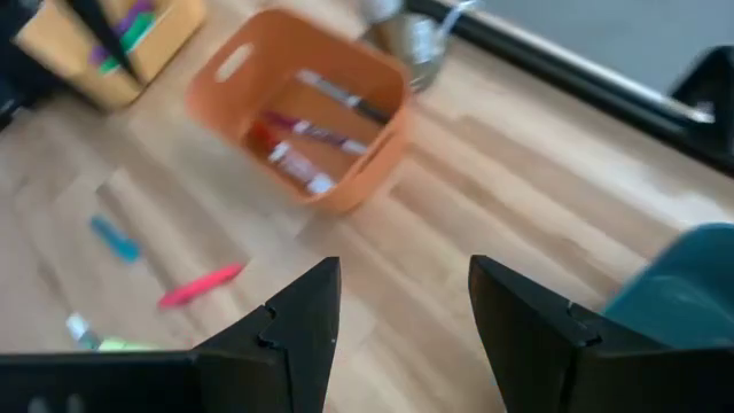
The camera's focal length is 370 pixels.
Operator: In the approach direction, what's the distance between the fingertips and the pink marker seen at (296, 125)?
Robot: 31.2 cm
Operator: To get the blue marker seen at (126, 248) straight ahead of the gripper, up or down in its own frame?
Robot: Down
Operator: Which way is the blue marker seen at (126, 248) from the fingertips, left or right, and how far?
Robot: 28.7 cm left
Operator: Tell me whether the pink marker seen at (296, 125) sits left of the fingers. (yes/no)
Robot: Yes
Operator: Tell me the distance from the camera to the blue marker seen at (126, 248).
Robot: 41.0 cm
